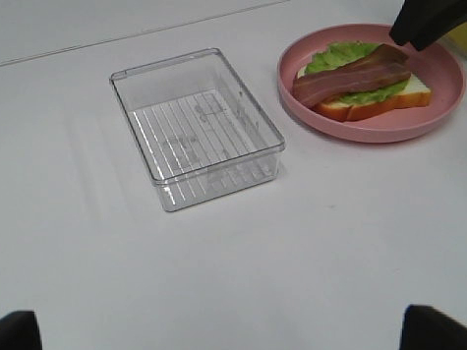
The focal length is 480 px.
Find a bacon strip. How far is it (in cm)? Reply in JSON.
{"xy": [379, 69], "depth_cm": 55.5}
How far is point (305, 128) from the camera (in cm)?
54.9
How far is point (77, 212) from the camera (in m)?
0.480
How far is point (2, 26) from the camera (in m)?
0.727
